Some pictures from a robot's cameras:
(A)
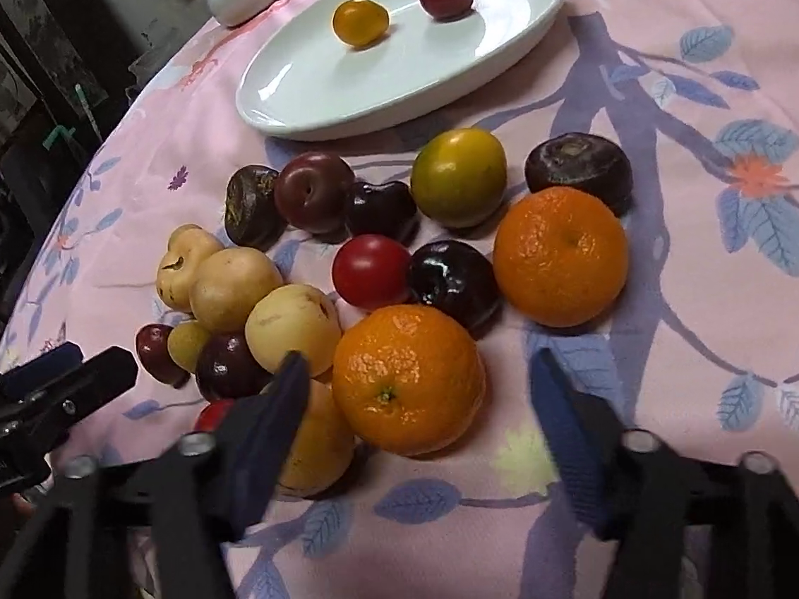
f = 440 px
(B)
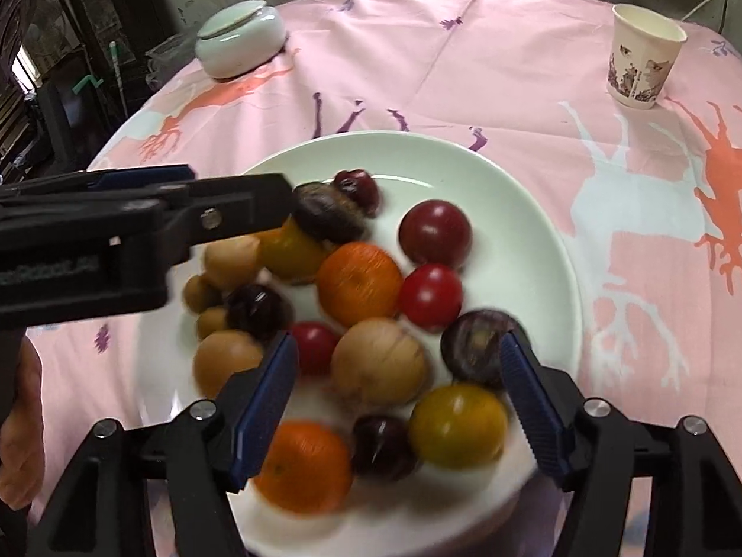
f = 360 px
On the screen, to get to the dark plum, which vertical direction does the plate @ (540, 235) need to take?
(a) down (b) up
a
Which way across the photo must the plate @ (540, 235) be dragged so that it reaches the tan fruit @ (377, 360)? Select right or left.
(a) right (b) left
b
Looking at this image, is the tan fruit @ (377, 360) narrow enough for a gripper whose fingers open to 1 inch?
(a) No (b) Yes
a
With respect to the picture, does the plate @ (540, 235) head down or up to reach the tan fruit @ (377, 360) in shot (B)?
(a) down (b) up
a
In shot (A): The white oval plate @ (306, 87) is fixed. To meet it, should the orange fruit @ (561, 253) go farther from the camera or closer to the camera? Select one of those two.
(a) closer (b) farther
b
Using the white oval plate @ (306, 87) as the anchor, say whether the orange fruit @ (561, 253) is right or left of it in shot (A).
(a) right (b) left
a
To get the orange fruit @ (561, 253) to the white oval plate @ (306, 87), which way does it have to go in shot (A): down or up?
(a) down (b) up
b
